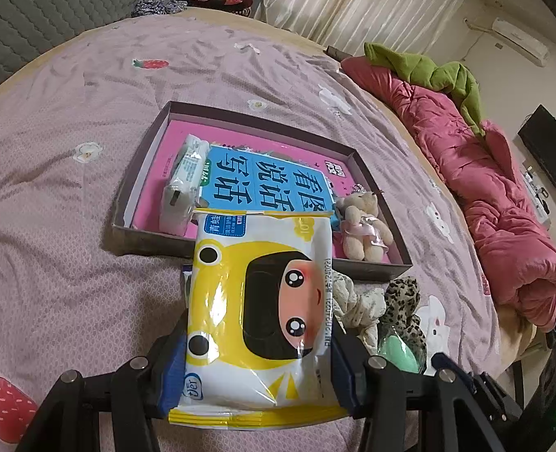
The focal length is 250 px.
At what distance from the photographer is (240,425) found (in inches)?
2.95

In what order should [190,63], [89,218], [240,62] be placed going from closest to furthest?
[89,218]
[190,63]
[240,62]

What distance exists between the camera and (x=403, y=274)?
0.991 ft

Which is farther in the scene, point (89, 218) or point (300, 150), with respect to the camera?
point (300, 150)

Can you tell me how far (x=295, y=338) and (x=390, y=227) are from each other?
10.12 inches

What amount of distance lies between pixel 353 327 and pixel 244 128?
0.966 feet

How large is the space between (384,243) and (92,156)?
342 millimetres

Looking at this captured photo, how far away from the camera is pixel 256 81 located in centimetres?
47.7

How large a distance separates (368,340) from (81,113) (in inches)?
16.84

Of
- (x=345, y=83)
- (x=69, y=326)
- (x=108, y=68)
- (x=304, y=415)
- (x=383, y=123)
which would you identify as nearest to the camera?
(x=304, y=415)

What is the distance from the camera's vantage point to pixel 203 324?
0.314ft

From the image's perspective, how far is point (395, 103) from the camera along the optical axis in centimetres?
89.4

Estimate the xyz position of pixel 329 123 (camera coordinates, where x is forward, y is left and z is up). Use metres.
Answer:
(0.451, -0.100, 0.198)

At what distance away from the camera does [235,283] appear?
0.364 ft

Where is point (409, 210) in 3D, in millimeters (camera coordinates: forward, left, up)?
(411, -240, 32)

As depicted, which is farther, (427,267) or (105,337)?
(427,267)

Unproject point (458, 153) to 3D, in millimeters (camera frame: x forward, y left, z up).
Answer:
(714, -657, 278)

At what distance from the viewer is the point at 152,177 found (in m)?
0.232

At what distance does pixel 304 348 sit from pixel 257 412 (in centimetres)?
3.3

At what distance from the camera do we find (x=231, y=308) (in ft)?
0.338

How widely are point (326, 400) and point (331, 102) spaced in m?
0.608

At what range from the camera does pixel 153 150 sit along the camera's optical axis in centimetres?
25.1

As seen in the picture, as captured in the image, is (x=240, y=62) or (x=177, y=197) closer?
(x=177, y=197)
